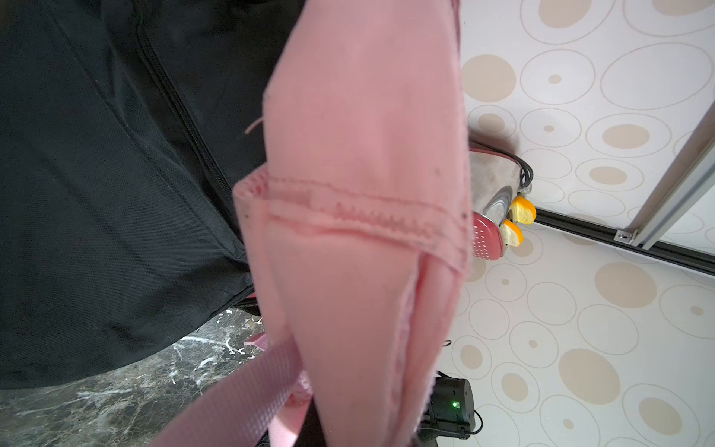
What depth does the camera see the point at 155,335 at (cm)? 23.7 centimetres
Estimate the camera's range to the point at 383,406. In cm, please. 6.6 centimetres
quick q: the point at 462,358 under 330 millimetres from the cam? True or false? false
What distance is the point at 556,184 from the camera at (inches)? 25.0 inches
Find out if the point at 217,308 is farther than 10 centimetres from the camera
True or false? true
